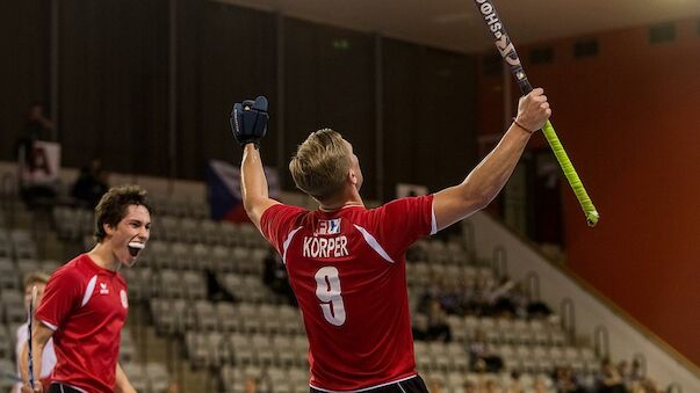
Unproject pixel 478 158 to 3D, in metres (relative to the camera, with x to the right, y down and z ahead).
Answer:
(2.53, -0.75, 23.92)

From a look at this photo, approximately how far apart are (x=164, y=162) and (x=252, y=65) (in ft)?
8.31

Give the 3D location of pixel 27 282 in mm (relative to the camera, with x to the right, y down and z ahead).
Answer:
(-2148, 572, 8117)

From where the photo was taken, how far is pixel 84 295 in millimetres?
5945

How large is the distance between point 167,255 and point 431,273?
513cm

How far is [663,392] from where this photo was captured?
62.8 ft

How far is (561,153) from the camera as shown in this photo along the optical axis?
4133mm

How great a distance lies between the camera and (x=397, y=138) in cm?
2316

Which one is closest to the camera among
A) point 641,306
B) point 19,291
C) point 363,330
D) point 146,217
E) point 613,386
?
point 363,330

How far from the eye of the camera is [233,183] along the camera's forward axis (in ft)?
64.5

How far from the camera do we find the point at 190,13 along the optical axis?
67.4ft

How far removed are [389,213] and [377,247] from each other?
0.13m

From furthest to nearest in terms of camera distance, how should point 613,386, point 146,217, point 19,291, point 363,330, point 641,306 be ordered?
point 641,306
point 613,386
point 19,291
point 146,217
point 363,330

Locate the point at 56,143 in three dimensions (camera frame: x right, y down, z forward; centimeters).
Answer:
(-450, -82, 1869)

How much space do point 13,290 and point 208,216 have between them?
17.9 feet

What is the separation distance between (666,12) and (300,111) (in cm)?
656

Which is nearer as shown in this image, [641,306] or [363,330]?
[363,330]

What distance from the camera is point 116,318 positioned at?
610cm

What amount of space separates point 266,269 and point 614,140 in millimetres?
7154

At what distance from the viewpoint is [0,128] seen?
59.5ft

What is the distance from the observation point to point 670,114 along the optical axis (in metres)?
20.5

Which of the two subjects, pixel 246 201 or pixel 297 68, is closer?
pixel 246 201

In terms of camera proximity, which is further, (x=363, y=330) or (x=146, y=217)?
(x=146, y=217)
